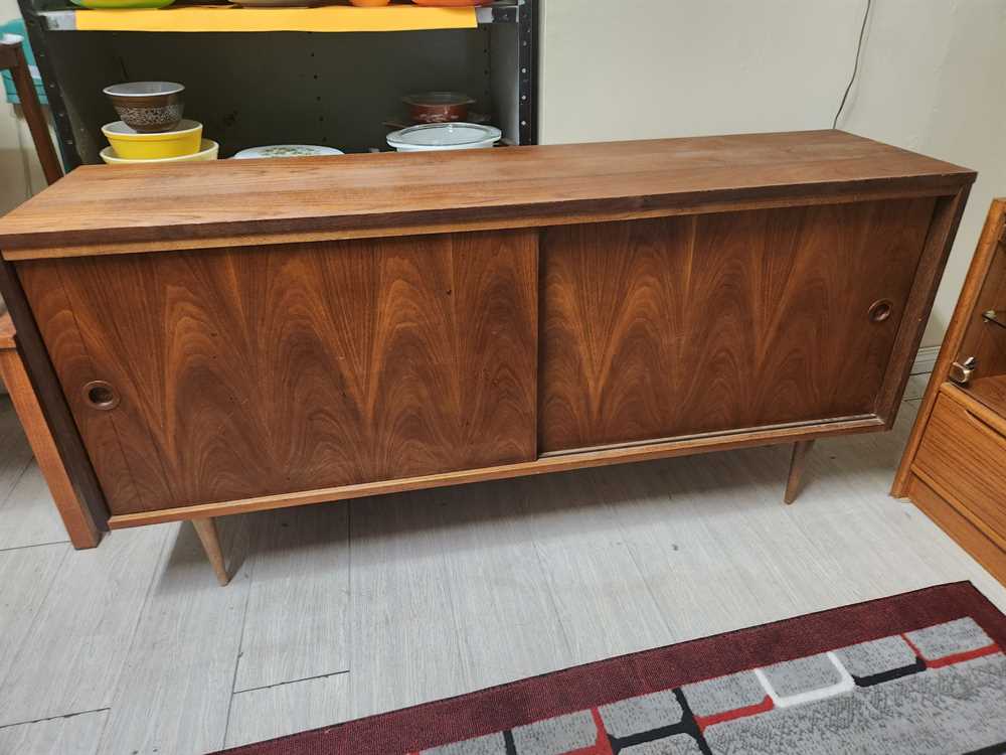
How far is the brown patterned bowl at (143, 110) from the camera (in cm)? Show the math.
Opposite edges: (103, 89), (184, 89)
Actual size ≈ 14.3 cm
Size in the image = 184 − 103 = 81 px
Focal length ≈ 670 px
Distance from the camera = focal length × actual size / size in the image = 670 × 14.3 / 81 = 118.3 cm
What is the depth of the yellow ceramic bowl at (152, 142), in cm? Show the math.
Opposite edges: (104, 136), (203, 134)
Actual size ≈ 17.7 cm
Size in the image = √((203 − 104)² + (136 − 134)²) = 99 px
Distance from the camera = focal length × actual size / size in the image = 670 × 17.7 / 99 = 119.8 cm
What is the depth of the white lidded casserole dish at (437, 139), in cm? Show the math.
Opposite edges: (386, 139), (502, 135)
Actual size ≈ 22.8 cm
Size in the image = √((502 − 386)² + (139 − 135)²) = 116 px
Distance from the camera = focal length × actual size / size in the image = 670 × 22.8 / 116 = 131.7 cm
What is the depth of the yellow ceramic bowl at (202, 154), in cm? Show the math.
Opposite edges: (98, 154), (219, 149)
Actual size ≈ 22.1 cm
Size in the image = √((219 − 98)² + (154 − 149)²) = 121 px
Distance from the camera = focal length × actual size / size in the image = 670 × 22.1 / 121 = 122.4 cm
